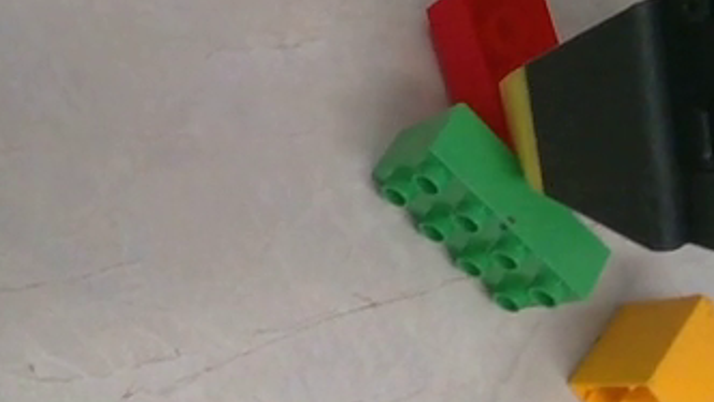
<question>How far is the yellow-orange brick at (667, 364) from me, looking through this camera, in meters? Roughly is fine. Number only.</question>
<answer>0.24</answer>
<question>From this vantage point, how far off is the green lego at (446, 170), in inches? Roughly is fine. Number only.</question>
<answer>9</answer>
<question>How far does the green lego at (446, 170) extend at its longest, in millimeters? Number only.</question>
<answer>66</answer>
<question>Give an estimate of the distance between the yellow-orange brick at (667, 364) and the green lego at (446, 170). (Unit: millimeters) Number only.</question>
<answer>88</answer>
